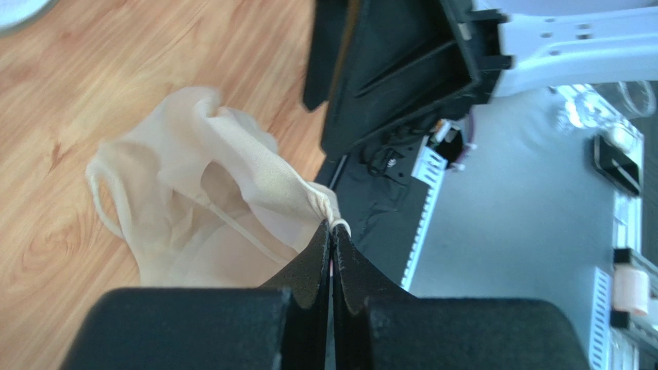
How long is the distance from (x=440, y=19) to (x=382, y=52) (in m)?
0.03

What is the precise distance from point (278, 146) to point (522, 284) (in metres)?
0.38

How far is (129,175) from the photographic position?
29.4cm

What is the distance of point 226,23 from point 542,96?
1.775 feet

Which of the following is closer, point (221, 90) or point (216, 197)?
point (216, 197)

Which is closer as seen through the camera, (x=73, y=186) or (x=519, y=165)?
(x=73, y=186)

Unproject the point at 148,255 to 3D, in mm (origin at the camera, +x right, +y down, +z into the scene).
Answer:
(-154, 61, 286)

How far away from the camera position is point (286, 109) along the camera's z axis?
37.4cm

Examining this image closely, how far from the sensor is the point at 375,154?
0.39m

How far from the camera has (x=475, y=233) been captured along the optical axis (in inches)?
17.43

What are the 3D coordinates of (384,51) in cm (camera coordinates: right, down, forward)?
(2.5, -5.9, 14.8)

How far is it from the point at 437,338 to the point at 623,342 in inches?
28.23

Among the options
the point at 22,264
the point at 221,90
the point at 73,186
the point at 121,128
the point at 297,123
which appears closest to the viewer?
the point at 22,264

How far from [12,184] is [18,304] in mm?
91

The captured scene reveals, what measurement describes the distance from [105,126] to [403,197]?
0.32m

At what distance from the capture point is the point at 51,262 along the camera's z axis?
0.26m

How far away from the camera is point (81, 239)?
27.0cm

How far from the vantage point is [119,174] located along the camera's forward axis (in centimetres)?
29.2

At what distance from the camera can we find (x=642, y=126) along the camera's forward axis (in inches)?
28.56

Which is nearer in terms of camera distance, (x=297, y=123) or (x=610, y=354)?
(x=297, y=123)

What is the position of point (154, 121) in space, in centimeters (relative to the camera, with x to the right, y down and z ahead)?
(-16.2, -5.8, 31.1)

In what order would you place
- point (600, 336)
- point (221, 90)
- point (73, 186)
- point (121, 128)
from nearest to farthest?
1. point (73, 186)
2. point (121, 128)
3. point (221, 90)
4. point (600, 336)

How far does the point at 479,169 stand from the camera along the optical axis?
0.47 meters
